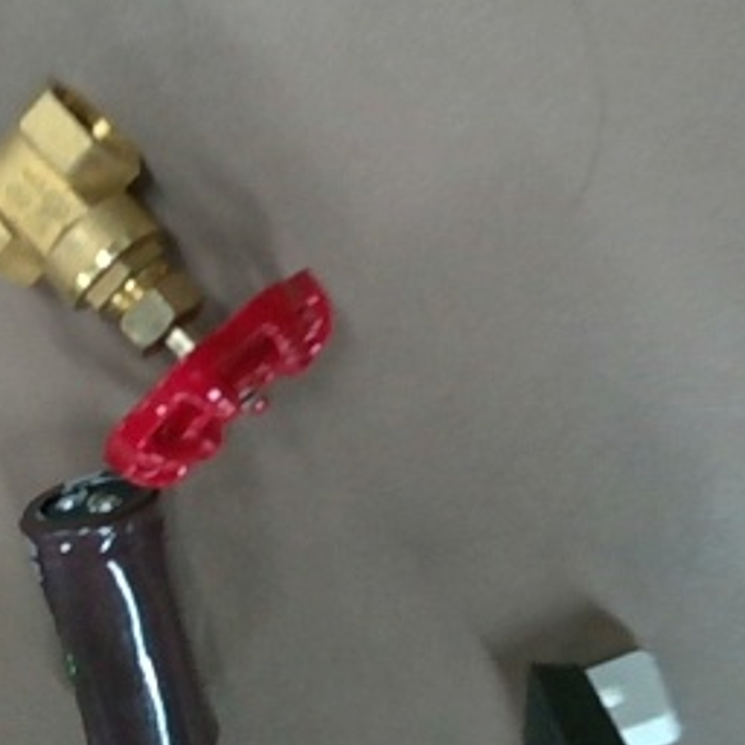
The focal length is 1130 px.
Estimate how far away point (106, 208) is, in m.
0.211
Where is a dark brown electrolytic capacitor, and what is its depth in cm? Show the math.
Pixel: (97, 528)
Endpoints: (65, 650), (179, 615)
Apparent size = sqrt((179 - 65)^2 + (650 - 615)^2) = 119 px
Real size ≈ 2.4 cm
Distance = focal length * real size / apparent size = 1130 * 2.4 / 119 = 22.8 cm
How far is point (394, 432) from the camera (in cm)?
24.3
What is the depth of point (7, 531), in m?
0.252
